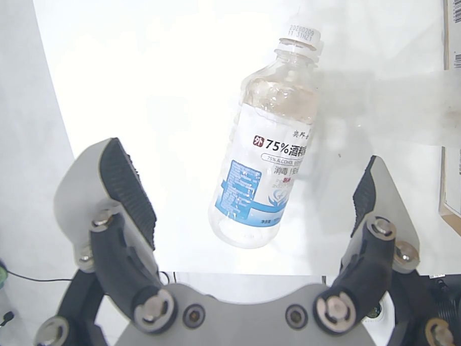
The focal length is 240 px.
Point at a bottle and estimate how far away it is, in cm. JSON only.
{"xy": [271, 133], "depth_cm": 16.9}
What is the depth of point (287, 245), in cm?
26.5
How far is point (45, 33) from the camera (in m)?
0.245
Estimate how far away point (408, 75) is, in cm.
20.1
